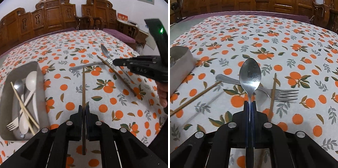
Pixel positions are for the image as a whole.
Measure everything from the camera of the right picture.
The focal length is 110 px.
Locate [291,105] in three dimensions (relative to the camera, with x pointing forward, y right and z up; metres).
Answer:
(0.183, 0.068, -0.040)

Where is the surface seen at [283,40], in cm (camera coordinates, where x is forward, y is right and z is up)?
(32.2, 10.0, 14.3)

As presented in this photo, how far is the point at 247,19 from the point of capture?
47.9cm

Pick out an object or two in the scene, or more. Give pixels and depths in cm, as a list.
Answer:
- table (327, 100): 18.2 cm

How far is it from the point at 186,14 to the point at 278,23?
6.045 feet

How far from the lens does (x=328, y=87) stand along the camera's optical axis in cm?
20.2

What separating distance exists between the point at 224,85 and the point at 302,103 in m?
0.16

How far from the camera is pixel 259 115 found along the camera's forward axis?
98mm

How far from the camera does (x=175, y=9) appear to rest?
1.05m

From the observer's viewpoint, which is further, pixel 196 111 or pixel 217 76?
pixel 217 76

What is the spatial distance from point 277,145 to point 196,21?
2.670ft

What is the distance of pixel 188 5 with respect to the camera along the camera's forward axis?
116.6 cm

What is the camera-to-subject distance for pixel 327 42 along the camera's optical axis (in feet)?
1.09

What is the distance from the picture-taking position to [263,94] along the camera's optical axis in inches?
7.83

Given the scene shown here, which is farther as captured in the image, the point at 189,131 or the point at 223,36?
the point at 223,36

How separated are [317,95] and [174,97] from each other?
12.60 inches

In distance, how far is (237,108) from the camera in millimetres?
183

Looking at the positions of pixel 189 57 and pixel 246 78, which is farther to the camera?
pixel 189 57
